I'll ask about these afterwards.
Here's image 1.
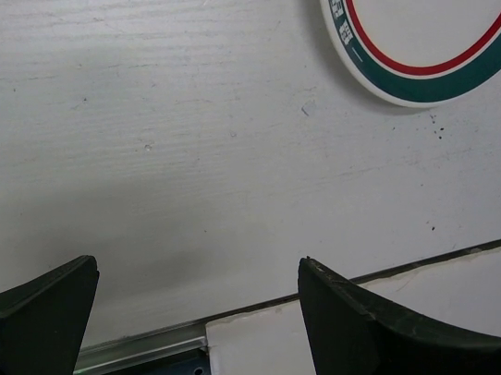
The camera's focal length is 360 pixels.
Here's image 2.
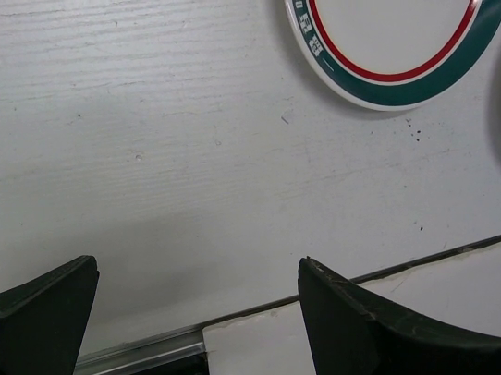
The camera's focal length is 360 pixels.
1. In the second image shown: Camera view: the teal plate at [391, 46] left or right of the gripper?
right
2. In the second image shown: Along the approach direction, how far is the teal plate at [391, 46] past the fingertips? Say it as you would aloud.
eighteen centimetres
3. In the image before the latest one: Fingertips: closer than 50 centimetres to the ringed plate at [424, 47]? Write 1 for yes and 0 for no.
1
